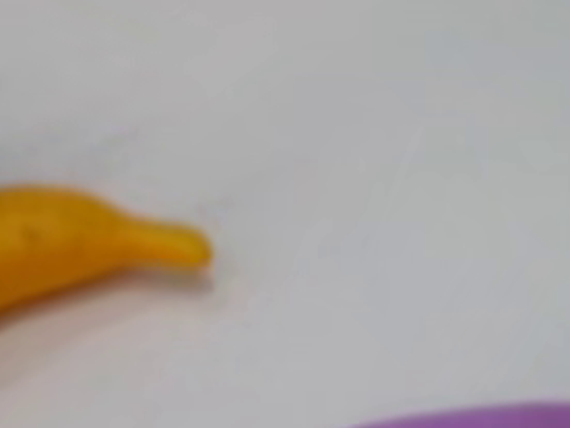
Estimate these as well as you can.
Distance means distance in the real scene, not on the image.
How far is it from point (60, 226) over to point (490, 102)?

18.5 cm

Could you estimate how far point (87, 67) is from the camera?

51.8 cm

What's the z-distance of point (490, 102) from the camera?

48.7 cm

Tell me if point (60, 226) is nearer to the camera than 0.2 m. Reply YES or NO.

NO

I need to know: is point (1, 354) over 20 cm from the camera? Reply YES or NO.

YES

